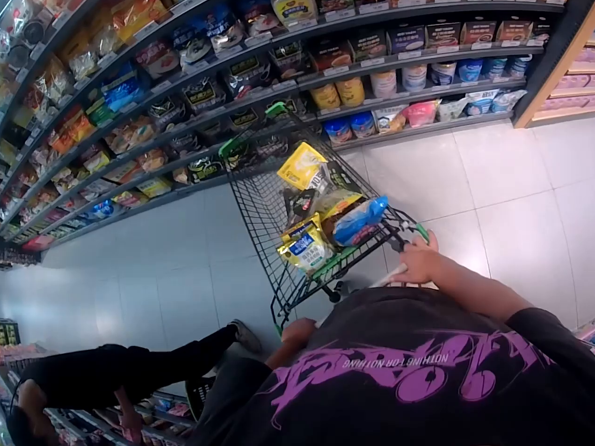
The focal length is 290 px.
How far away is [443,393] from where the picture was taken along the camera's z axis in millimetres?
213

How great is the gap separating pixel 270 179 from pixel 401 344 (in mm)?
1223

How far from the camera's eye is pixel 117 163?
155.8 centimetres

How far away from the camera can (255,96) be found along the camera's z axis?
1185 mm

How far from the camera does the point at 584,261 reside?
3.679ft

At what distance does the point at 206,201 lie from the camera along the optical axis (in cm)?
198.2

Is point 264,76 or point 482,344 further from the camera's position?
point 264,76

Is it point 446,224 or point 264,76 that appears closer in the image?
point 264,76

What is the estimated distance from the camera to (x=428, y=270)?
63.3cm

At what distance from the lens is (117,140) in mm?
1379

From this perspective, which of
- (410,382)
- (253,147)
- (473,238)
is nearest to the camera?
(410,382)

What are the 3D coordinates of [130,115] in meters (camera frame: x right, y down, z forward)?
(-0.877, -0.521, 1.229)

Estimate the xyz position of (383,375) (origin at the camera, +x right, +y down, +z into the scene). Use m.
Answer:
(0.086, 0.166, 0.270)

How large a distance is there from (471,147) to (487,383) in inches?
67.14

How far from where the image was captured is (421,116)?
1.444 m

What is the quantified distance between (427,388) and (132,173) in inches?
82.05

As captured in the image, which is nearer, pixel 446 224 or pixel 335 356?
pixel 335 356

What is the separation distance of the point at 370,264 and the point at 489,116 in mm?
1199

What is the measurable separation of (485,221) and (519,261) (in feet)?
1.170

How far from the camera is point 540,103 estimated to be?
111.7cm

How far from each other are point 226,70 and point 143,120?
1.765ft

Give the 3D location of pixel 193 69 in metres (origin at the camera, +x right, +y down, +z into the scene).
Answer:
(-0.418, -0.570, 0.948)

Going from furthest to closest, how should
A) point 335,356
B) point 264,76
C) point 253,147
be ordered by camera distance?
point 253,147
point 264,76
point 335,356
